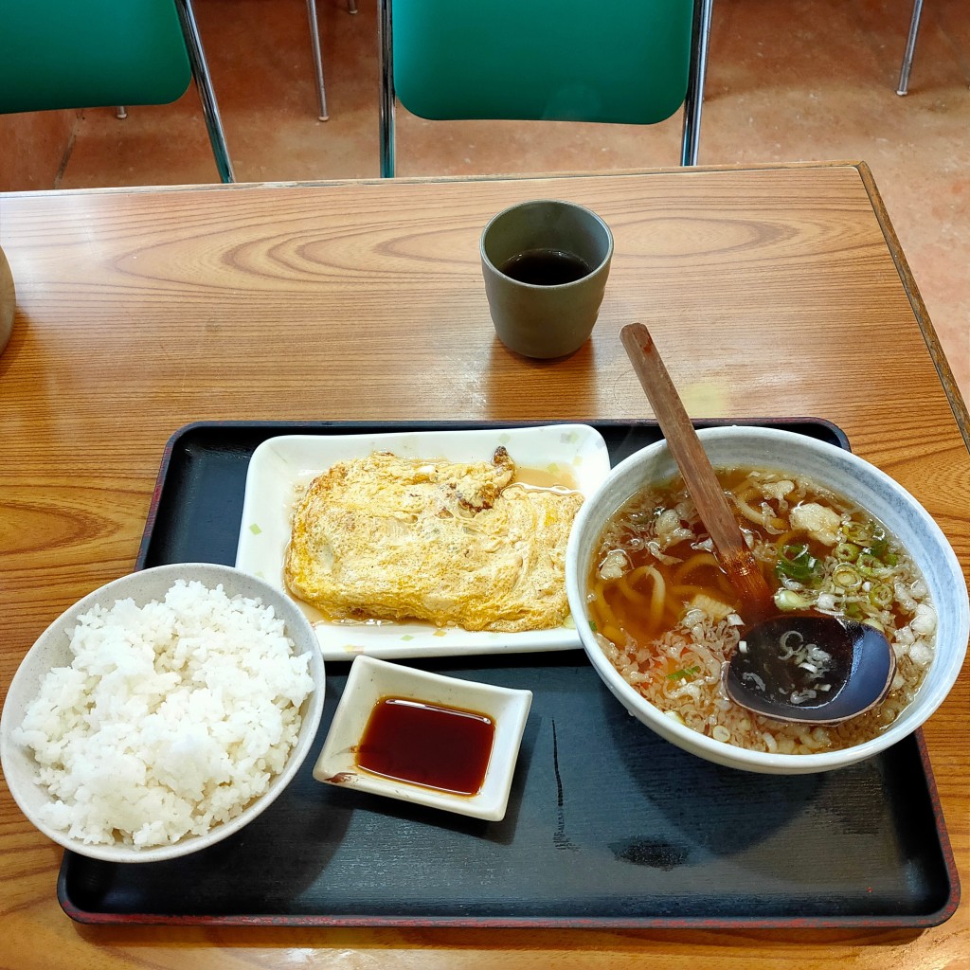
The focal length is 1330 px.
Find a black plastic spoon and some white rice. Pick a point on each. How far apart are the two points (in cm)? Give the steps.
Black plastic spoon: at (771, 637), depth ~ 59.4 cm
White rice: at (165, 717), depth ~ 58.3 cm
Gap in the image plane ~ 27.1 cm
Depth gap = 59.4 - 58.3 = 1.1 cm
Straight-line distance = sqrt(gap in the image plane**2 + depth gap**2) = sqrt(27.1**2 + 1.1**2) = 27.1 cm
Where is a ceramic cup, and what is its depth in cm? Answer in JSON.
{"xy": [547, 275], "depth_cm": 75.1}
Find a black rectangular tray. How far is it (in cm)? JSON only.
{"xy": [560, 806], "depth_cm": 60.0}
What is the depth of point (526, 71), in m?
0.953
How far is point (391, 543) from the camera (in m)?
0.679
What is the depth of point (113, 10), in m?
0.944
